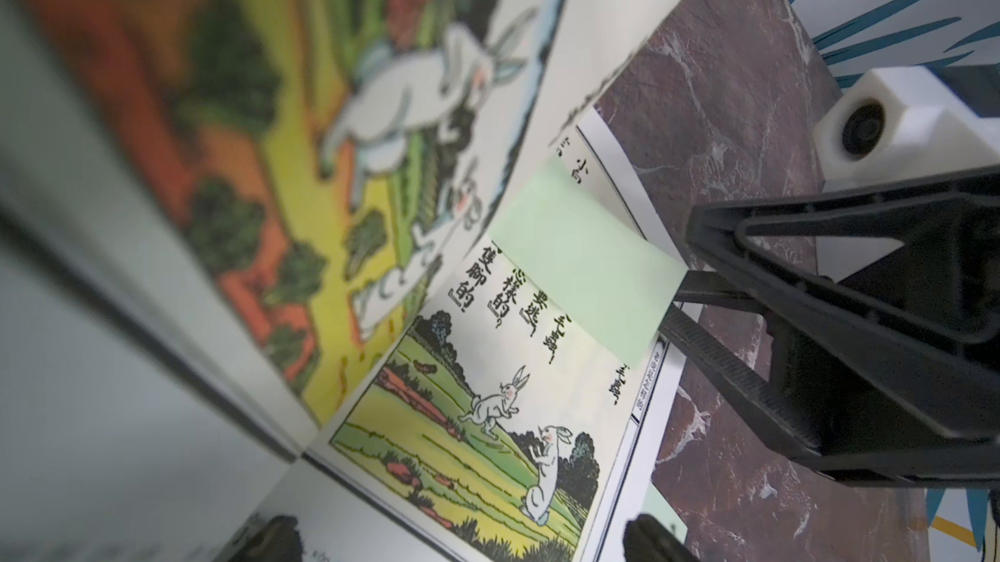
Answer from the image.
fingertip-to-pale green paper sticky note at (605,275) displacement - right 6.0 cm; up 2.5 cm; forward 8.9 cm
